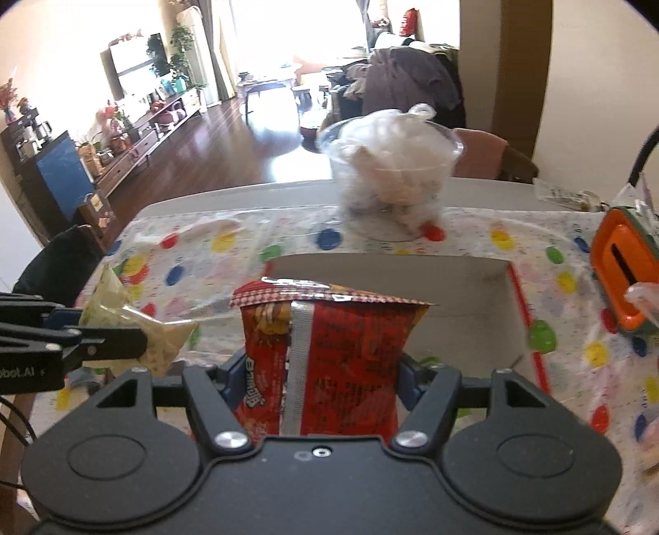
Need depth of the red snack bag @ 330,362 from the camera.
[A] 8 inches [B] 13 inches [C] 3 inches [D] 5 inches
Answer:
[D] 5 inches
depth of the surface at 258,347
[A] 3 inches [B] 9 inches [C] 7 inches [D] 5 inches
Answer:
[D] 5 inches
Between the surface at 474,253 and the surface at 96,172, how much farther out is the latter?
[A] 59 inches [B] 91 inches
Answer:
[A] 59 inches
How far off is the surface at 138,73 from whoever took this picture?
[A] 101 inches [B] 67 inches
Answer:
[A] 101 inches
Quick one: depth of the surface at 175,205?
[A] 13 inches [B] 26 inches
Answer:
[B] 26 inches
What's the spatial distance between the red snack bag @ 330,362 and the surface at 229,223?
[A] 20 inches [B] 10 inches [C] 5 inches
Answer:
[A] 20 inches
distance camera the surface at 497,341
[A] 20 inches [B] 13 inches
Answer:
[B] 13 inches
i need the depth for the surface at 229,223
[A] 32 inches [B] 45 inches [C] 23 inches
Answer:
[C] 23 inches
